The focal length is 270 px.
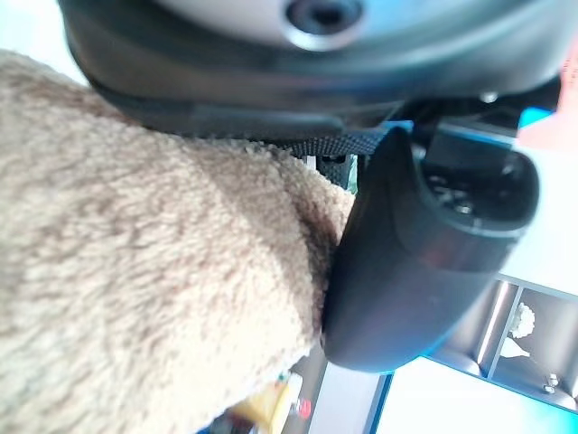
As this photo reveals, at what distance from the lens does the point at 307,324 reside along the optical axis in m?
0.079

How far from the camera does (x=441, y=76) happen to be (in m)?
0.046

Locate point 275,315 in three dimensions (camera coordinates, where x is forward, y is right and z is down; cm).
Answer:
(7.3, -0.7, 2.3)

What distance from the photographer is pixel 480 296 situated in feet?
0.199

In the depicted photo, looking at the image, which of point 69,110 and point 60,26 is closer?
point 69,110

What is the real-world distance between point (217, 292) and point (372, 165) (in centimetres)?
4.7

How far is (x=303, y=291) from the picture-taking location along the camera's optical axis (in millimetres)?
80

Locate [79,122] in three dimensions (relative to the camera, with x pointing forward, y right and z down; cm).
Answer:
(6.1, -5.0, -2.3)

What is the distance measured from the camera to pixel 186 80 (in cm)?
5.1

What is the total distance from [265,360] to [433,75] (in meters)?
0.071

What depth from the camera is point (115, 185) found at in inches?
2.38

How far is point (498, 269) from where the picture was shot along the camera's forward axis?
56 mm

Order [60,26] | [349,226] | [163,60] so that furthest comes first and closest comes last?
[60,26], [349,226], [163,60]

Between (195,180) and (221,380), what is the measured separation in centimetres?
5.0

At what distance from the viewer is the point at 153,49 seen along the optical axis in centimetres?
4.6

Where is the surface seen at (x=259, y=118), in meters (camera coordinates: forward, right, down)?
(0.059, -0.010, -0.024)

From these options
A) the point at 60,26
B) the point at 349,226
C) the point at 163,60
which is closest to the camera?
the point at 163,60

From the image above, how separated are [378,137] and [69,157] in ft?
0.236

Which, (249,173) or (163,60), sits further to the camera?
(249,173)

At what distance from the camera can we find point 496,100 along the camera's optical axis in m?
0.050

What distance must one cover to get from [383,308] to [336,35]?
58 millimetres

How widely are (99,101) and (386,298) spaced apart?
0.276ft

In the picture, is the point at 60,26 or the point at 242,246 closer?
the point at 242,246
